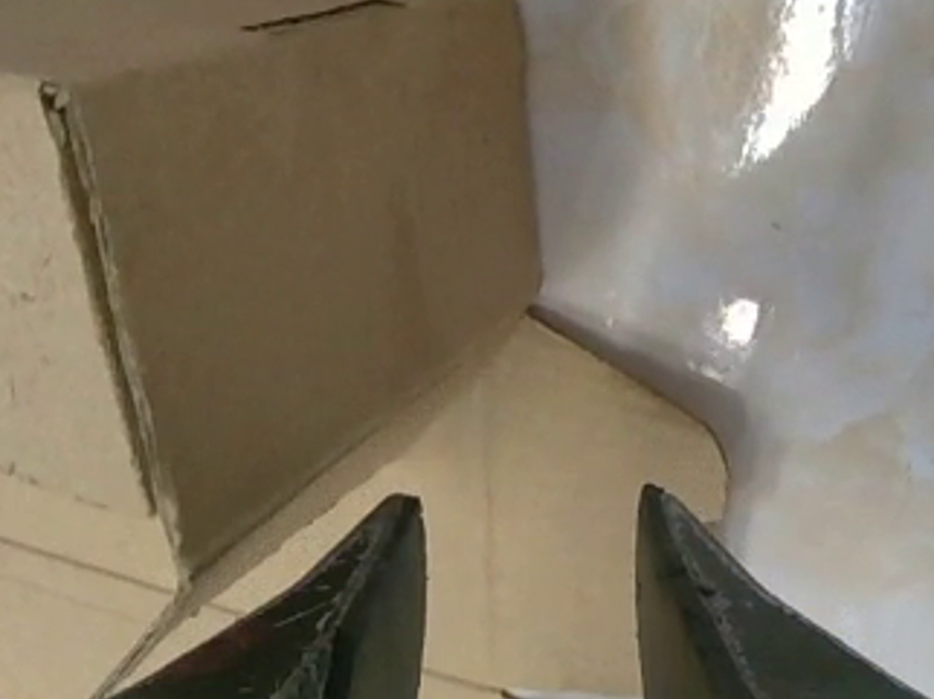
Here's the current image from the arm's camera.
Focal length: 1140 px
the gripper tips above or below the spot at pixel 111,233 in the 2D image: Below
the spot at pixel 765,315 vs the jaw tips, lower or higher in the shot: Higher
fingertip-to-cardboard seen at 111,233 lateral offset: Left 0.040 m
